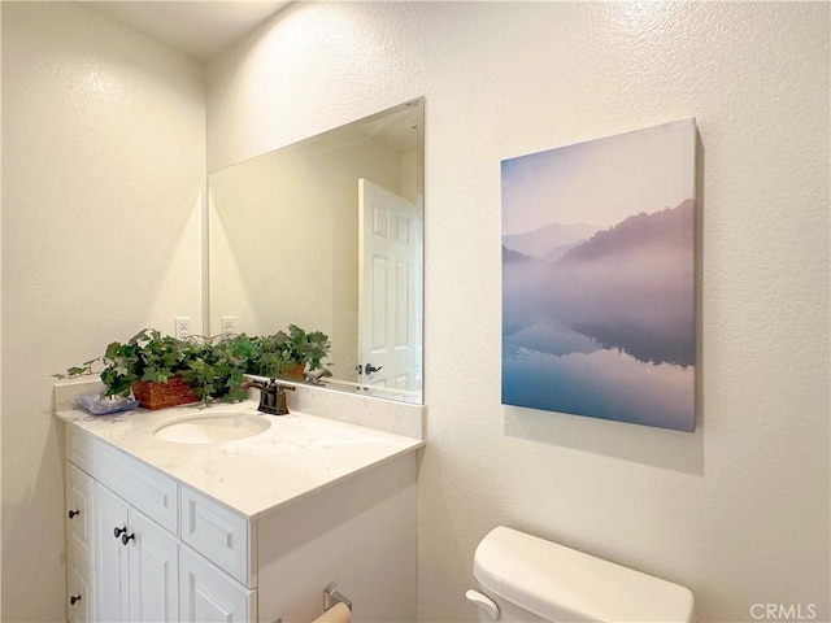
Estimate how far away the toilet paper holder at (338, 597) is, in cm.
102.4
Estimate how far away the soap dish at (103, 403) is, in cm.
153.1
